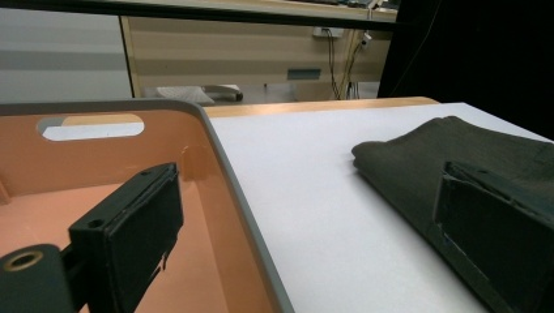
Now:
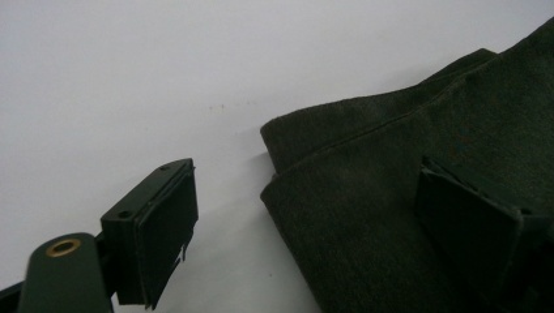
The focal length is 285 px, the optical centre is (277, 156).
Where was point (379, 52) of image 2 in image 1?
hidden
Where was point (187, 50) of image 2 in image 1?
[333, 144]
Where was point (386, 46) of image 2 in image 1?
hidden
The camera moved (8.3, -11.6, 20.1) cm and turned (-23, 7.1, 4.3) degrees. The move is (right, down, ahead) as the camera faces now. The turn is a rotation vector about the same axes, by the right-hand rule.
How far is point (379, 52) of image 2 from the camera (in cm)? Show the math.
Same point in image 1: hidden, so can't triangulate
Estimated depth ≈ 20.9 cm
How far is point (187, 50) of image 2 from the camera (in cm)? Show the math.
Same point in image 1: (333, 144)
Lens distortion: small
Without the rotation = (333, 144) rotated by (23, -7.1, -4.3) degrees = (295, 18)
Shift in x = 295 - 187 = 108 px
Pixels from centre = 295 - 277 = 18 px
Depth = (focal length × move right - pixels from centre × move ahead) / shift = (285 × 8.3 - 18 × 20.1) / 108 = (2365.5 - 361.8) / 108 = 2003.7 / 108 = 18.6 cm
